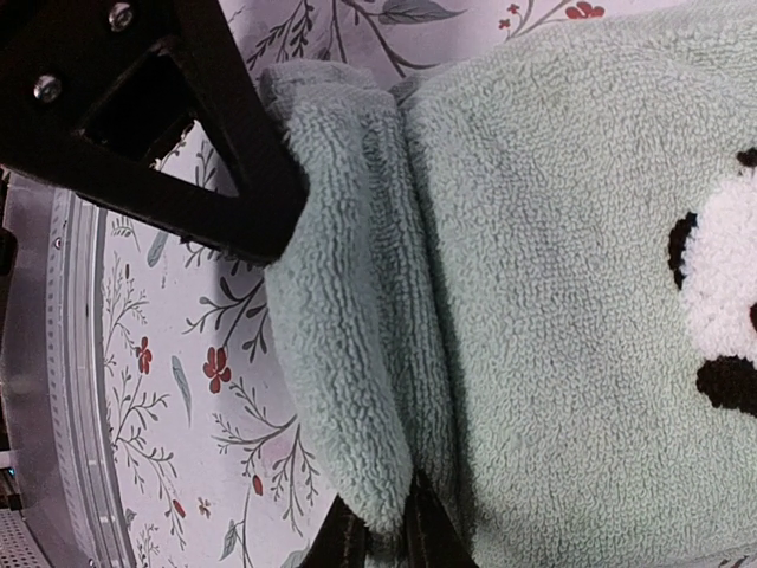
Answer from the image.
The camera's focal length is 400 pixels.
1. Should someone behind the camera, looking the same way, grab the black-and-white panda motif at (713, 241) with their left or right hand if they want to reach across their body?
left
2. Suppose you trimmed away the right half of the picture. Would most of the black-and-white panda motif at (713, 241) remain?
no
